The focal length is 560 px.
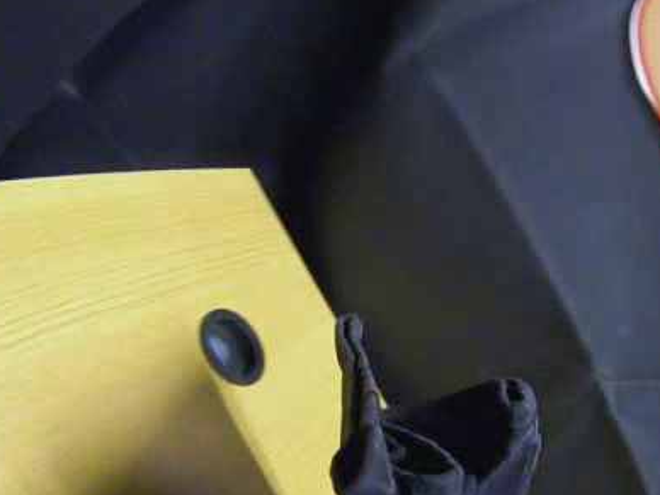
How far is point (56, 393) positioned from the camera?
0.717ft

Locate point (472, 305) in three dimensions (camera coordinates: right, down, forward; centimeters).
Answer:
(11.3, 5.1, 42.1)

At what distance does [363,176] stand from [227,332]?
189 millimetres

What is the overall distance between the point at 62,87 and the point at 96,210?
0.292 m

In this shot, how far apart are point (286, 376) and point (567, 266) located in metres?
0.230

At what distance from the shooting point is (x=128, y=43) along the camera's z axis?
49.5 centimetres

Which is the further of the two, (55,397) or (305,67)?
(305,67)

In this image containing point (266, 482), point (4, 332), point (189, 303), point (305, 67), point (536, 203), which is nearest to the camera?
point (4, 332)

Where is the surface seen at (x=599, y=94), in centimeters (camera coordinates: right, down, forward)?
(19.9, -14.3, 36.9)

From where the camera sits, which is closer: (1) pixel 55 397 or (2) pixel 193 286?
(1) pixel 55 397

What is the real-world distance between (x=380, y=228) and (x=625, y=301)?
20.8 cm

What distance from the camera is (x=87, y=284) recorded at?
274 millimetres

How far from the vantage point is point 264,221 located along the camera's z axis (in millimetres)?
477

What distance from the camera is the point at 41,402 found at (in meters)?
0.209

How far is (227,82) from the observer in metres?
0.502

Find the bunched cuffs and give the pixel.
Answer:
[414,470]

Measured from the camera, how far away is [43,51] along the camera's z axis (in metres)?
0.464

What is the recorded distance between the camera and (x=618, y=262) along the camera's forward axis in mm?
373
